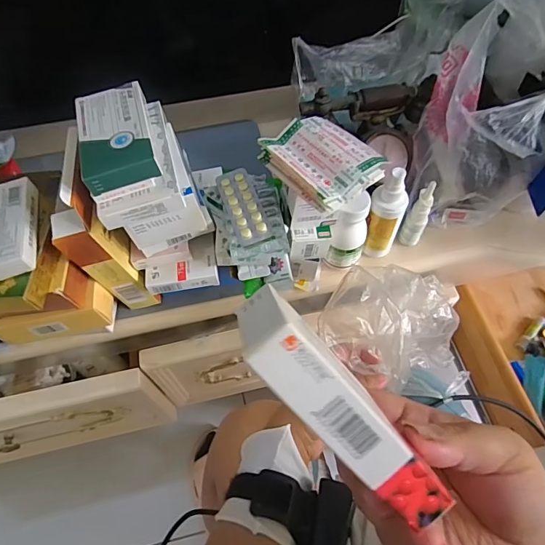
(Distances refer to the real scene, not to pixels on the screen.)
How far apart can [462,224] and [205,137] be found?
409mm

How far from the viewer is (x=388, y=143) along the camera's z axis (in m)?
0.481

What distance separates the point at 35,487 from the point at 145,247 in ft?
2.694

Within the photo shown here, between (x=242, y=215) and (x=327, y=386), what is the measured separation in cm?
28.6

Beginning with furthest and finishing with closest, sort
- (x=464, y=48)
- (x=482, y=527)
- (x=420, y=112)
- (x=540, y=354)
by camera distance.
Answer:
1. (x=540, y=354)
2. (x=420, y=112)
3. (x=464, y=48)
4. (x=482, y=527)

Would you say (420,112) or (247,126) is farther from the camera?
(247,126)

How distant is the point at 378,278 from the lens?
0.410m

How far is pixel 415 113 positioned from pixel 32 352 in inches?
20.10

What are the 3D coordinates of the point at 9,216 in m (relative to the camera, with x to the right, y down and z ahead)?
(-0.238, -0.051, 0.376)

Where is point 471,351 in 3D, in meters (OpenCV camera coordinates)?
(0.304, 0.121, 0.637)

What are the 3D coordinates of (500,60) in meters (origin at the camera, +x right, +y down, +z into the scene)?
(0.276, -0.257, 0.501)

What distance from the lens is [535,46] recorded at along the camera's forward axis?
17.99 inches

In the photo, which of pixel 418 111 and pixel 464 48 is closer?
pixel 464 48

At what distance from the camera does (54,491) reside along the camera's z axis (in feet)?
3.088

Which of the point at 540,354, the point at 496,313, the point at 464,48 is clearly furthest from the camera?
the point at 496,313

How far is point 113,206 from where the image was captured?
0.348 m

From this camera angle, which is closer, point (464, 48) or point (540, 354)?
point (464, 48)

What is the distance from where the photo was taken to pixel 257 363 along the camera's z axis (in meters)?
0.144

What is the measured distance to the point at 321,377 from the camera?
0.489ft

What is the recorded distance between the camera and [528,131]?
0.400 m

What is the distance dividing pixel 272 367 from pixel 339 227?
1.075ft

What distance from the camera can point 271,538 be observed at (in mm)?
318
